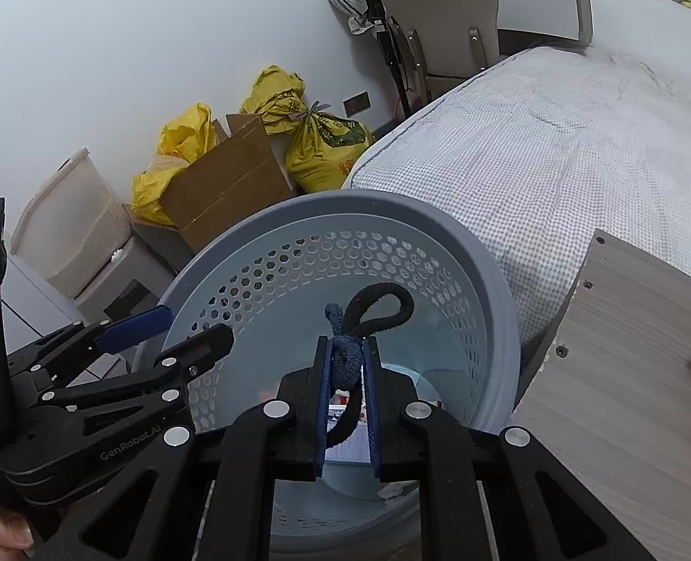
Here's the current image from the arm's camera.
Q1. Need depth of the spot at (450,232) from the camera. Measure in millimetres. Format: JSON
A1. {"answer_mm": 190}

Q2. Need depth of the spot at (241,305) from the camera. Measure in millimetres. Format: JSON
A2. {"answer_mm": 301}

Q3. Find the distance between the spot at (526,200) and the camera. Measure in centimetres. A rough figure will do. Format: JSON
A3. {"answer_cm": 36}

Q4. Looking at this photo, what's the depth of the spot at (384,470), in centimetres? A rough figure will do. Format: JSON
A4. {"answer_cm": 6}

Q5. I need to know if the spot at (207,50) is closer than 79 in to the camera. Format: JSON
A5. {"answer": true}

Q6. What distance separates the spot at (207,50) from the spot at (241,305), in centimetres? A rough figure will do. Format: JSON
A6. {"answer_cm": 111}

